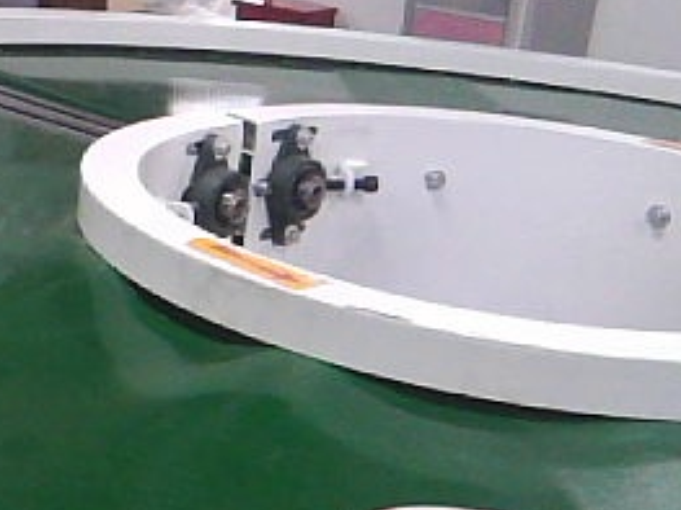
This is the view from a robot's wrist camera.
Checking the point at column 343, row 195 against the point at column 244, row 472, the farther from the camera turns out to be the point at column 343, row 195.
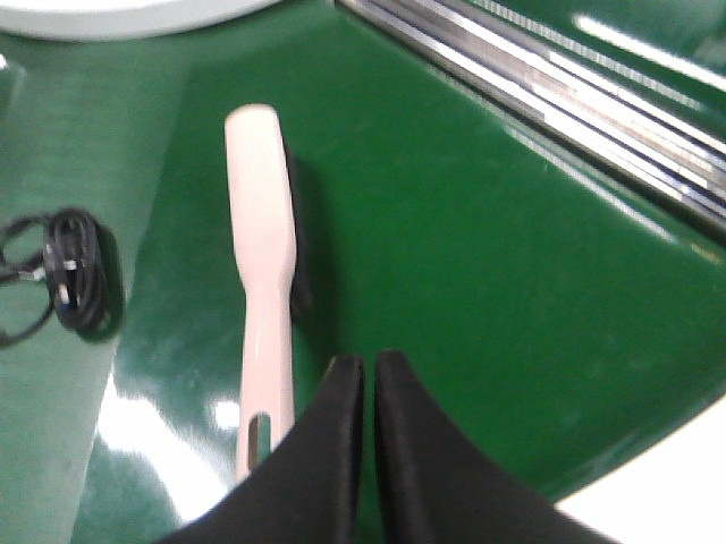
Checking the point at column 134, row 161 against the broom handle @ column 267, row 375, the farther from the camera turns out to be the point at column 134, row 161.
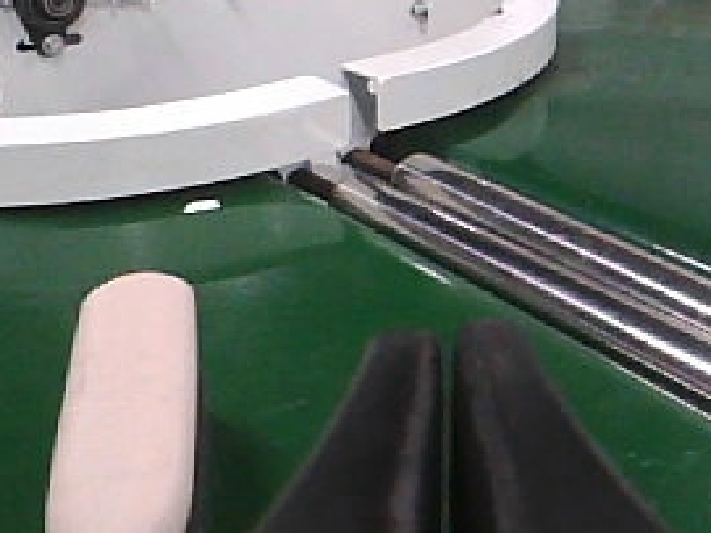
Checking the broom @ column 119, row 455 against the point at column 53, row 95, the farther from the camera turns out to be the point at column 53, row 95.
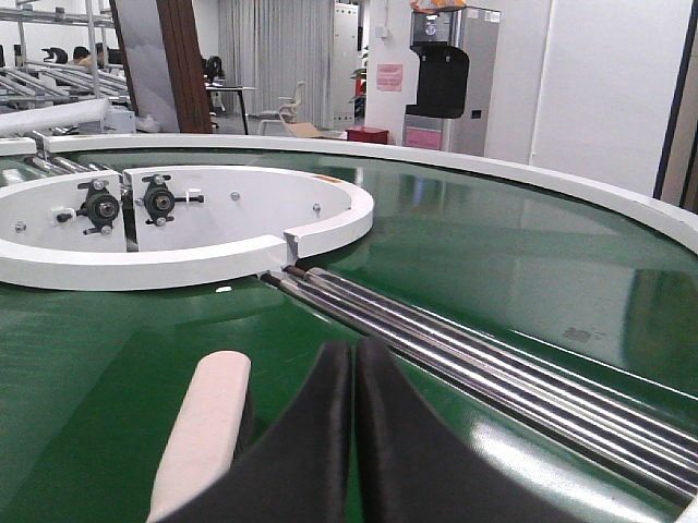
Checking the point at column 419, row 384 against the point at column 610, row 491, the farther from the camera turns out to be the point at column 419, row 384.
